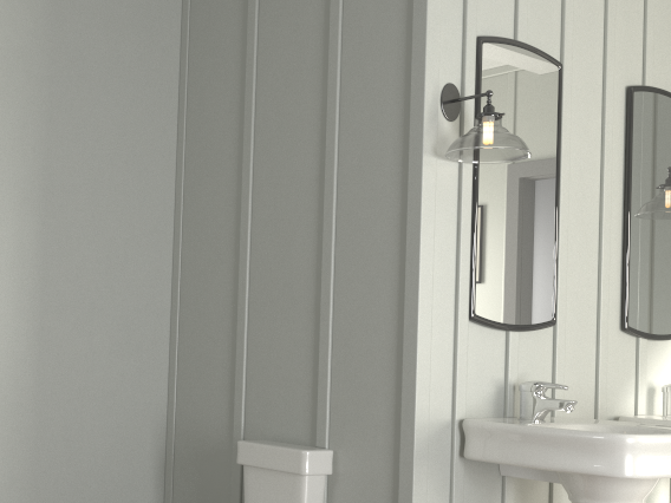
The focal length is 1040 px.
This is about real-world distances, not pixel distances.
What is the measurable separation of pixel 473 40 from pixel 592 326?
1.05 meters

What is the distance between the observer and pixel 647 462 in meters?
2.73

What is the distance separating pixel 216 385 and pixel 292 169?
0.80 m

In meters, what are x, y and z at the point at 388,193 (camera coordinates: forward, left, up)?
(3.10, -0.15, 0.17)

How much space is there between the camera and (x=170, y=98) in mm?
3853

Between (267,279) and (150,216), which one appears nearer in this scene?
(267,279)

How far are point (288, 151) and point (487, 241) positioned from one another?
71 cm

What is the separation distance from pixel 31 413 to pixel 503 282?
1580 mm

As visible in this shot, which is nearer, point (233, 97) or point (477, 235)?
point (477, 235)

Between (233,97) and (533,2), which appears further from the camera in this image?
(233,97)

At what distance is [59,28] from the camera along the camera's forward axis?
3.53 m

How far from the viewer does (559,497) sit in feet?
11.1

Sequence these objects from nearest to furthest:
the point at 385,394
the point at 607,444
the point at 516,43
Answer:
the point at 607,444 < the point at 385,394 < the point at 516,43

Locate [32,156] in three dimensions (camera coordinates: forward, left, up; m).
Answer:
(3.43, 1.01, 0.32)

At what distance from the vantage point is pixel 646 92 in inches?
151

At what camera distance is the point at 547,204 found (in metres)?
3.40

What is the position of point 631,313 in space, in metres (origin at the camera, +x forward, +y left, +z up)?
(3.72, -0.99, -0.22)

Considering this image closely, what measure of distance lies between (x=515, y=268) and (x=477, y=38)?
69 centimetres

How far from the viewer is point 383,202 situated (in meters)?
3.11

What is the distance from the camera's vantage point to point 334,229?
324 centimetres

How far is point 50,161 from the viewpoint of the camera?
3.48 m

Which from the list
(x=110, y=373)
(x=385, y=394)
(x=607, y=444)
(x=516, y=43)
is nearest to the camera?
(x=607, y=444)

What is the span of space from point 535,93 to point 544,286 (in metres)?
0.59
